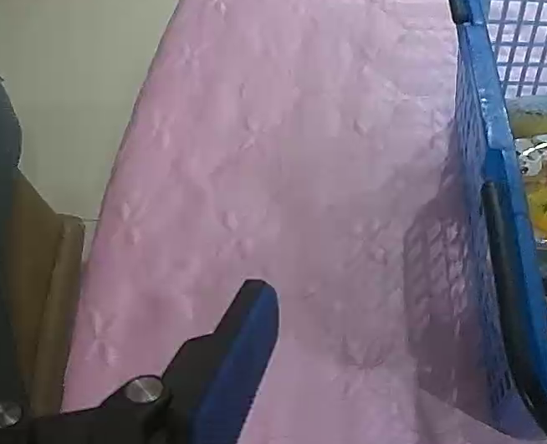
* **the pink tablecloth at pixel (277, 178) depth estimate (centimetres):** 30.5
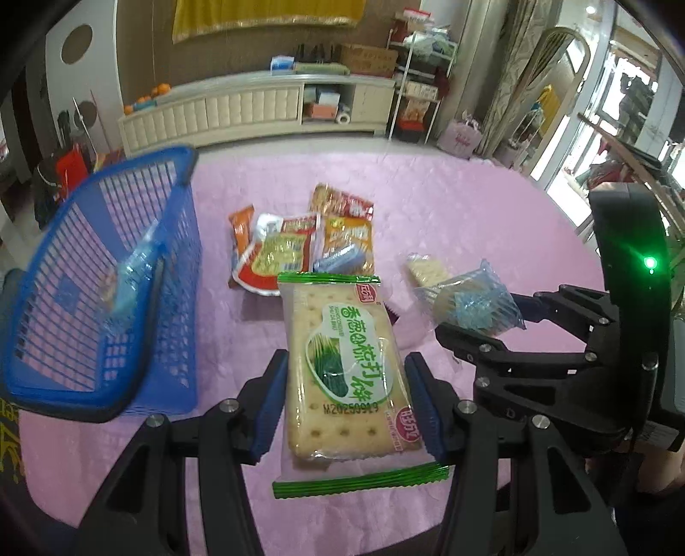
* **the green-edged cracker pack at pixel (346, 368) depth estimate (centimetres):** 11.7
